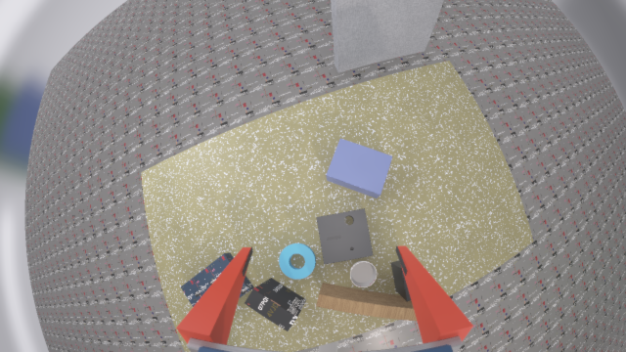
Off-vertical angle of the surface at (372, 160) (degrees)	90
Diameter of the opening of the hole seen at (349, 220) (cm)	1.9
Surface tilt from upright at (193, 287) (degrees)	90
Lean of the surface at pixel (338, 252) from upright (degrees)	90
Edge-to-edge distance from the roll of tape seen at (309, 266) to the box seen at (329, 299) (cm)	3.0
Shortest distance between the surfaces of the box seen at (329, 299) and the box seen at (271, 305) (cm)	3.2
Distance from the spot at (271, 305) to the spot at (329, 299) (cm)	9.3
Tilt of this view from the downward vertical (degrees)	15
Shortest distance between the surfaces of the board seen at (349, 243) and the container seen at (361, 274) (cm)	0.6
